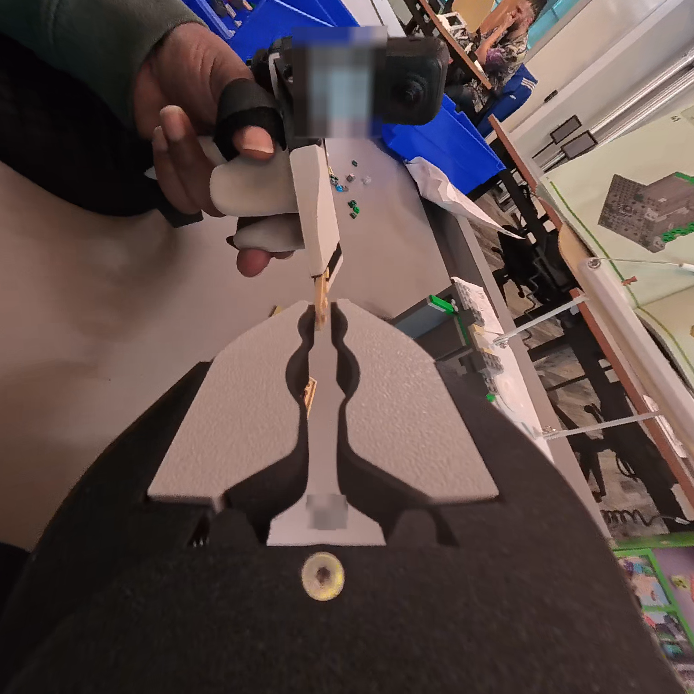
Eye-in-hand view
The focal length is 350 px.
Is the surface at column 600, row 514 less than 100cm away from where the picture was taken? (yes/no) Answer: yes
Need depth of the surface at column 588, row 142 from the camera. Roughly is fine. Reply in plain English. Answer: 421cm.
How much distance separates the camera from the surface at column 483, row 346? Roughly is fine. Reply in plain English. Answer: I'd estimate 33cm.
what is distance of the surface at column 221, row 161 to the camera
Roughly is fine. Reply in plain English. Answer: The camera is 19cm from the surface at column 221, row 161.
